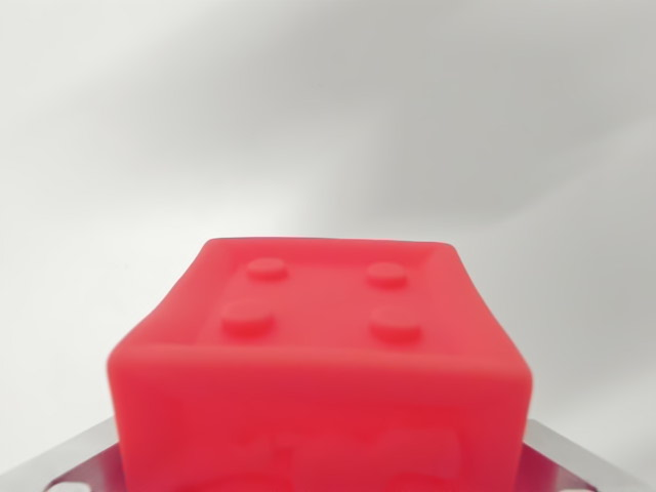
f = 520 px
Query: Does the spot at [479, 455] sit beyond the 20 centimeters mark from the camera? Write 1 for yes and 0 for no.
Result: 0
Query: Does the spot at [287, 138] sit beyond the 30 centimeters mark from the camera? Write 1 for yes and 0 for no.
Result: 0
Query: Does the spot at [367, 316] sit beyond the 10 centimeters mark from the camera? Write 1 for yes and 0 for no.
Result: 0
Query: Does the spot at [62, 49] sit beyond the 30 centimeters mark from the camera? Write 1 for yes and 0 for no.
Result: 0
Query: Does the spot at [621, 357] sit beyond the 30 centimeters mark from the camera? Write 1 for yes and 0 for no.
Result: 0
